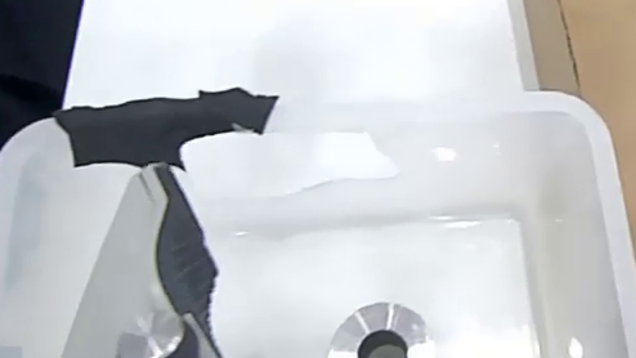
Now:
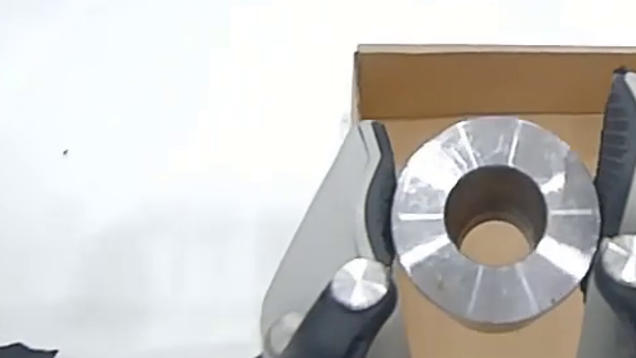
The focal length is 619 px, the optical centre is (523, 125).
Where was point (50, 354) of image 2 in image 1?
[271, 100]
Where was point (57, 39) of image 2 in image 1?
out of view
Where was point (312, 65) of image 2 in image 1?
out of view
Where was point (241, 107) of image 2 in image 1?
out of view
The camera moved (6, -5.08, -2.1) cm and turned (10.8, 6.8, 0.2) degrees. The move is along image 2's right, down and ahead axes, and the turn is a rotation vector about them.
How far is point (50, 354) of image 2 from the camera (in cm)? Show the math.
Same point in image 1: (271, 100)
Lens distortion: too large to triangulate
Estimated depth ~ 20.7 cm
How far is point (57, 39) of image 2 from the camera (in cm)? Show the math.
Same point in image 1: out of view, so can't triangulate
Estimated depth ~ 40.1 cm
